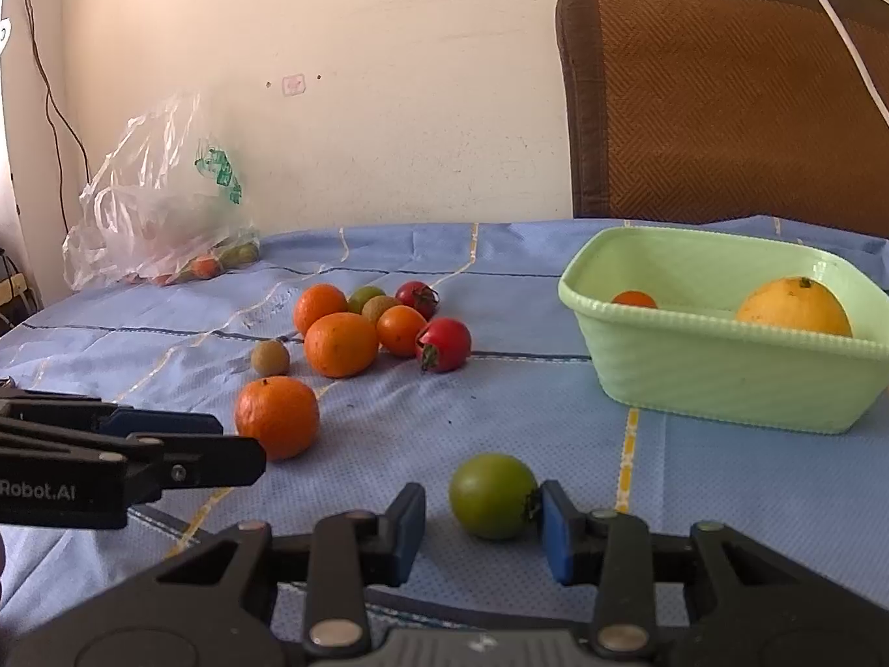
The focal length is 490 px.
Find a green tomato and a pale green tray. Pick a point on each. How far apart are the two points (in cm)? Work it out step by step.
Green tomato: at (491, 489), depth: about 13.4 cm
Pale green tray: at (683, 356), depth: about 18.2 cm
Gap in the image plane: about 8.7 cm
Depth gap = 18.2 - 13.4 = 4.8 cm
Straight-line distance = sqrt(gap in the image plane^2 + depth gap^2) = sqrt(8.7^2 + 4.8^2) = 9.9 cm
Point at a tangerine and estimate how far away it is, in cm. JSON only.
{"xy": [277, 409], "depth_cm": 18.7}
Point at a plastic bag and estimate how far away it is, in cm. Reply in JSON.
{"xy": [165, 215], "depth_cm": 46.1}
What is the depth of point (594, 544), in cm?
9.5
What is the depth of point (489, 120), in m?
0.441
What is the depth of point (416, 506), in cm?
12.3
